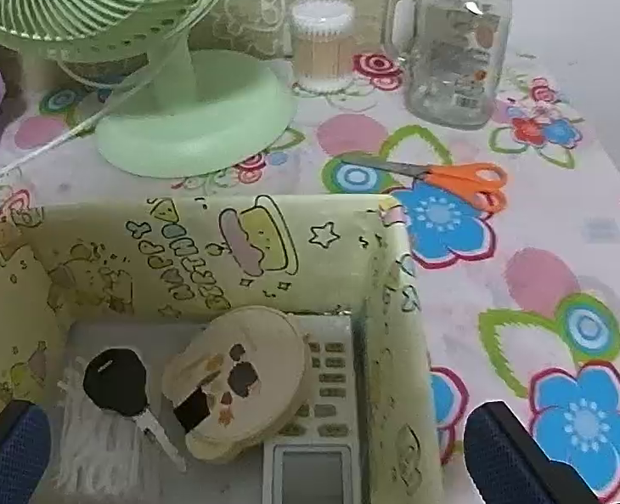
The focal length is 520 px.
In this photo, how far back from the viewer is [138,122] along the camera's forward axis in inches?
16.03

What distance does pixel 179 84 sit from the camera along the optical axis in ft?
1.313

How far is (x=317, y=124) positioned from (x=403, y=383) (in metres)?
0.294

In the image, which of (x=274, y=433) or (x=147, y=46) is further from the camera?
(x=147, y=46)

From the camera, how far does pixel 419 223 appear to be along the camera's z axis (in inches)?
13.90

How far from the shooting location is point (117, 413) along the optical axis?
23.1 cm

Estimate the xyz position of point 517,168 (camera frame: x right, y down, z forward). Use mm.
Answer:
(167, -66, 391)

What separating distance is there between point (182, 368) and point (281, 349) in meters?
0.057

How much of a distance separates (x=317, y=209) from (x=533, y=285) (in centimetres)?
17.1

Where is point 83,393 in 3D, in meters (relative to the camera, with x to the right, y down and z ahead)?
(-0.117, 0.074, 0.248)

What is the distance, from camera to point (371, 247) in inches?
9.67

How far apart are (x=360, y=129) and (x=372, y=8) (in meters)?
0.156

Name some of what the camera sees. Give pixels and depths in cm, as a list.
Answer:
- flower-printed tablecloth (558, 291): 31.5 cm
- small screen (316, 482): 21.7 cm
- cream bear-shaped flat case (239, 380): 24.3 cm
- black-headed key (118, 380): 23.2 cm

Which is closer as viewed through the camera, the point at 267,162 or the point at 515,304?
the point at 515,304

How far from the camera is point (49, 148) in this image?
0.425 m

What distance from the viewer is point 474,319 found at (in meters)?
0.303

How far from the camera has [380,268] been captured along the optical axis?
0.757ft

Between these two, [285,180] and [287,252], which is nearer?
[287,252]
